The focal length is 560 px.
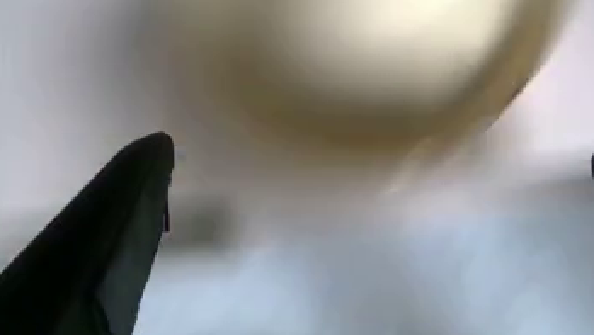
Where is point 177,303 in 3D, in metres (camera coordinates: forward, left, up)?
(0.686, 0.141, -0.162)

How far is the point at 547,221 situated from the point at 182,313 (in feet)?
1.40

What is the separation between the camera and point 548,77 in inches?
17.25

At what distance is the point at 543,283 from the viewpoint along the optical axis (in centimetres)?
55.0

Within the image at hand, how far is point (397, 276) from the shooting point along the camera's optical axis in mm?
597

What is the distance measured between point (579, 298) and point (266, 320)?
337 millimetres

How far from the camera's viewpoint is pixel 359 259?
0.61 meters

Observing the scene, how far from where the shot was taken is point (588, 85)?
0.43 metres

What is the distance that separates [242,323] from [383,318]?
166 millimetres

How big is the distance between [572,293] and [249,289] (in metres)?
0.35

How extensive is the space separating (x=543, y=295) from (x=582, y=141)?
196mm

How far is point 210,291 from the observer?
0.68 metres

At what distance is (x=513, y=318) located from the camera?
55.9 cm

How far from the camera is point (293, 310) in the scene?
63.8 centimetres

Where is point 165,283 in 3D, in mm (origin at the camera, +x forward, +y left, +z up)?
(697, 157, -140)

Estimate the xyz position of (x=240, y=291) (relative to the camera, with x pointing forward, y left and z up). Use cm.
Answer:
(66.1, 6.4, -14.4)

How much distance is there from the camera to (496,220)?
552mm
